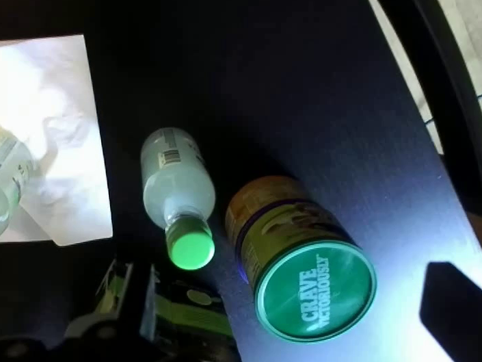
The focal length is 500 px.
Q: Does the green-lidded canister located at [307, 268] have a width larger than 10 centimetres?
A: no
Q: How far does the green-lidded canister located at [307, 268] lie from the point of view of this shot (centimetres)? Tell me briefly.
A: The estimated depth of the green-lidded canister located at [307, 268] from the camera is 33.5 centimetres.
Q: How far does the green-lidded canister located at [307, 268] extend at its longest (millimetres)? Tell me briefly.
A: Measured along its longest side, the green-lidded canister located at [307, 268] is about 141 millimetres.
